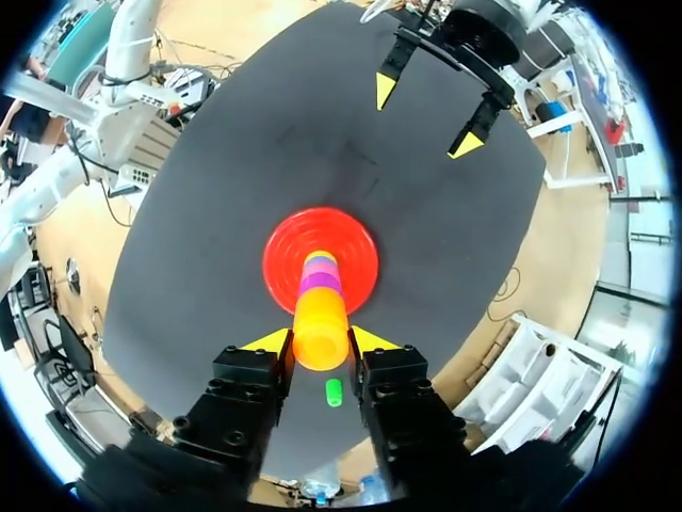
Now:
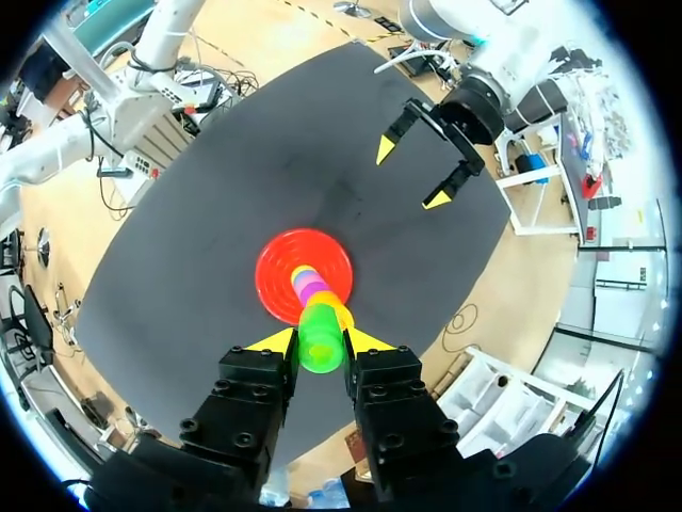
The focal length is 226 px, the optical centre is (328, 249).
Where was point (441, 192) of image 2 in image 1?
[469, 134]
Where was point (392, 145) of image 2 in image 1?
[392, 83]
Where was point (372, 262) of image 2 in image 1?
[399, 236]
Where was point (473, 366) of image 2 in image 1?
[520, 334]
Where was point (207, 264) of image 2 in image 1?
[213, 264]
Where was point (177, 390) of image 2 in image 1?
hidden
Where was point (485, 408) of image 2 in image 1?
[534, 379]
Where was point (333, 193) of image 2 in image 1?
[339, 161]
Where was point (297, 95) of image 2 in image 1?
[280, 65]
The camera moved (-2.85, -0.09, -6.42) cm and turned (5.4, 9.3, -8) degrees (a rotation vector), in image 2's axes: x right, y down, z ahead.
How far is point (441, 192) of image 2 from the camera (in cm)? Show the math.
Same point in image 1: (469, 134)
Lens distortion: too large to triangulate
Depth by eye ≈ 26.1 cm
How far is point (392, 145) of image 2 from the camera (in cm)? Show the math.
Same point in image 1: (392, 83)
Lens distortion: too large to triangulate
Depth by eye ≈ 25.6 cm
